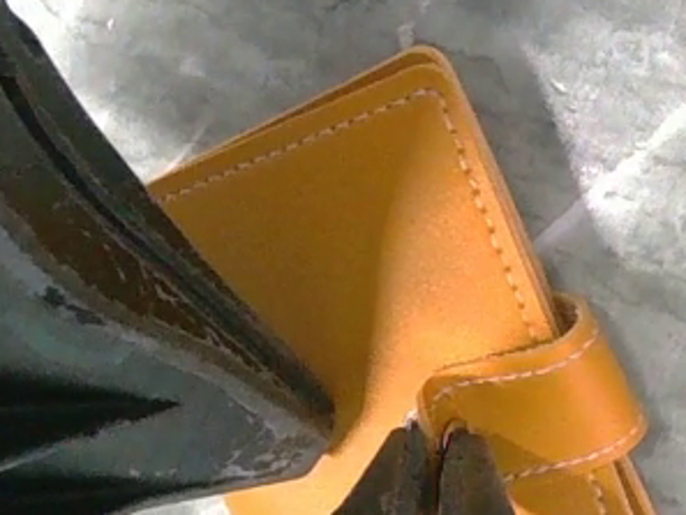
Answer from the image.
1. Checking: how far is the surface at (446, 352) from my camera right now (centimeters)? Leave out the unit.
15.1
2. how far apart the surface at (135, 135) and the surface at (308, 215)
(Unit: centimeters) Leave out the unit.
4.6
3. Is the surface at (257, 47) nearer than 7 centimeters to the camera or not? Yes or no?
no
